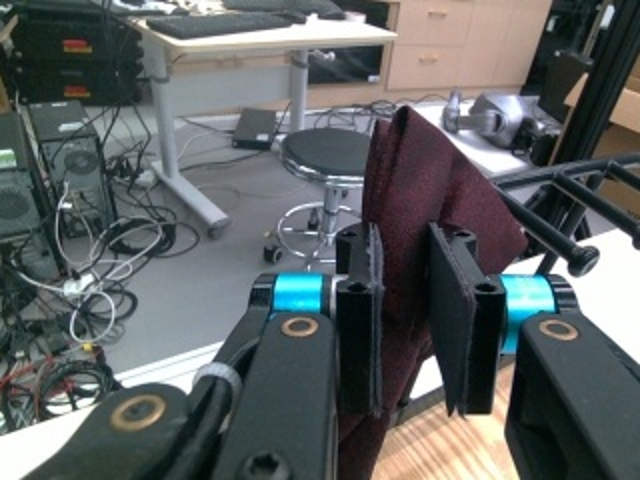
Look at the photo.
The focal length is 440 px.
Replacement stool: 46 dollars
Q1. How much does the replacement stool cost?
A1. 46 dollars

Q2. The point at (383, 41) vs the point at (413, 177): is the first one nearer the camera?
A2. no

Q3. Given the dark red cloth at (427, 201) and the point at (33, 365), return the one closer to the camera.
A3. The dark red cloth at (427, 201) is nearer.

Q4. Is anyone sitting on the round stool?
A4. No, it's empty

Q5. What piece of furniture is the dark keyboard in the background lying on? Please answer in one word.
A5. Desk

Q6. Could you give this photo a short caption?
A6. Robot gripper holding a maroon cloth

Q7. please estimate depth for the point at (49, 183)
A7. I'd estimate 133 centimetres.

